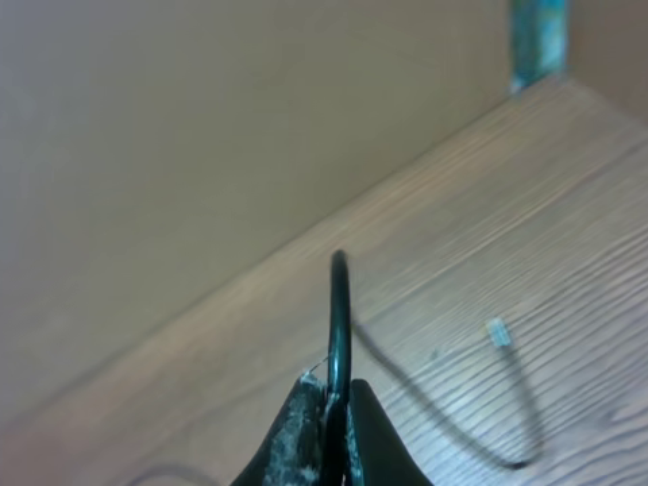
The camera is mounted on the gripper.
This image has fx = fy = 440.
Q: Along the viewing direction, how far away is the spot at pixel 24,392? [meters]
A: 0.626 m.
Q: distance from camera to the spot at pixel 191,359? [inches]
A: 23.2 in.
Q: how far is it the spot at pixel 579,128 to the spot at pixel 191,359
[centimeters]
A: 57.6 cm.
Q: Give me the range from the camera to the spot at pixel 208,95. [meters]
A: 0.437 m.
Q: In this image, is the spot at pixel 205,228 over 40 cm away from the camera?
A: Yes.
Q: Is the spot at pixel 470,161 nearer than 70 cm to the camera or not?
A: Yes.
